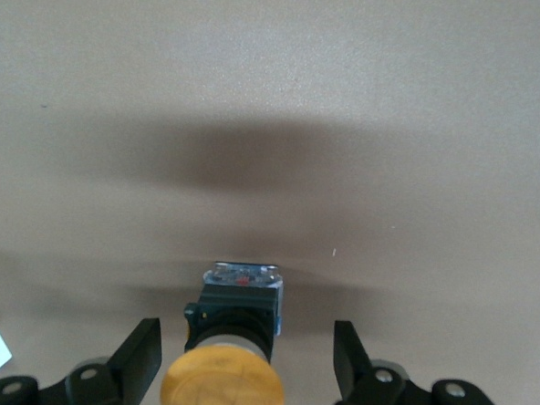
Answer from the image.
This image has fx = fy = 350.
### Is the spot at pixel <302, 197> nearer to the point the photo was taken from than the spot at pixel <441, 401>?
No.

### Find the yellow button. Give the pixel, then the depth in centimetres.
<224, 397>, 10.4 cm

